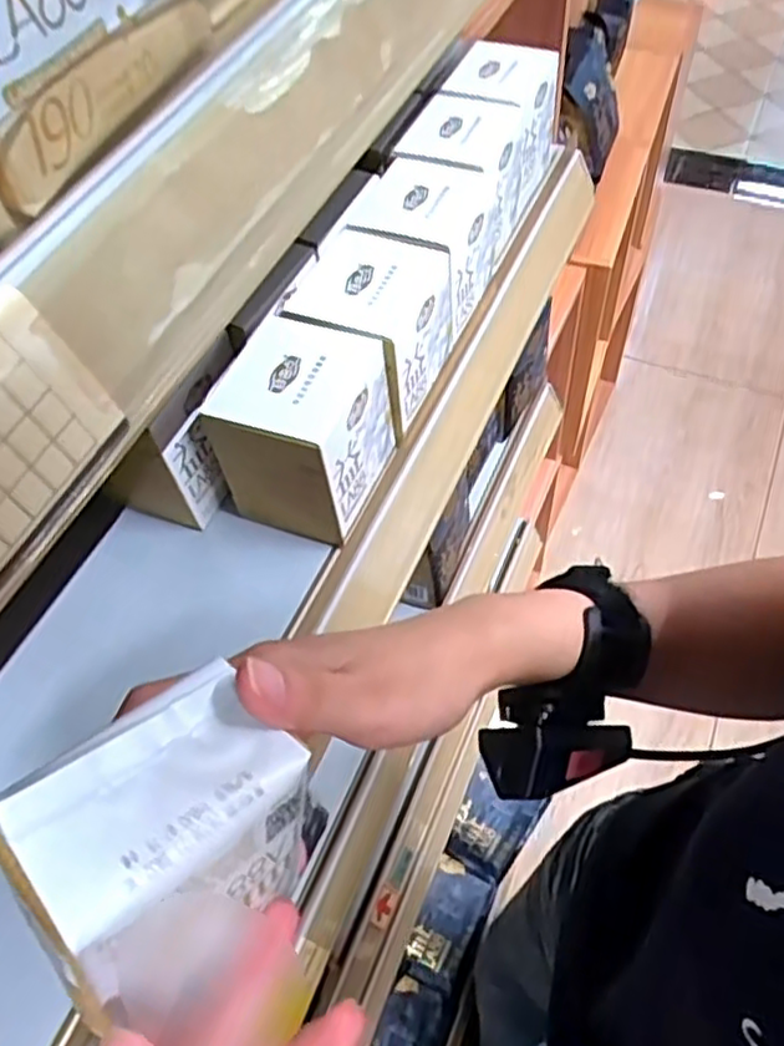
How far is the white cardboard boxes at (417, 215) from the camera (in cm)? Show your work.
Endpoints: (369, 183), (478, 303)
Actual size ≈ 9.5 cm
Size in pixels = sqrt((478 - 369)^2 + (303 - 183)^2) = 162 px
Focal length ≈ 780 px
Distance = focal length * actual size / size in pixels = 780 * 9.5 / 162 = 45.7 cm
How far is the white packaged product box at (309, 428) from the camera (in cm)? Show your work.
Endpoints: (296, 321), (296, 534)
Actual size ≈ 10.5 cm
Size in pixels = 534 - 321 = 213 px
Distance = focal length * actual size / size in pixels = 780 * 10.5 / 213 = 38.5 cm
